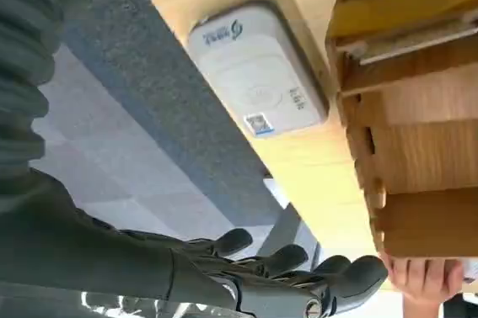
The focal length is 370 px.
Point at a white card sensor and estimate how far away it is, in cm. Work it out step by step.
Location: (258, 71)
Opposite edges: (225, 9), (283, 132)
Size in pixels = sqrt((283 - 225)**2 + (132 - 9)**2) = 136 px
Real size ~ 12.2 cm
Depth = focal length * real size / size in pixels = 370 * 12.2 / 136 = 33.2 cm
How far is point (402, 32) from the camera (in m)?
0.213
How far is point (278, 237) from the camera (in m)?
1.505
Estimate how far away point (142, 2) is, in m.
1.161
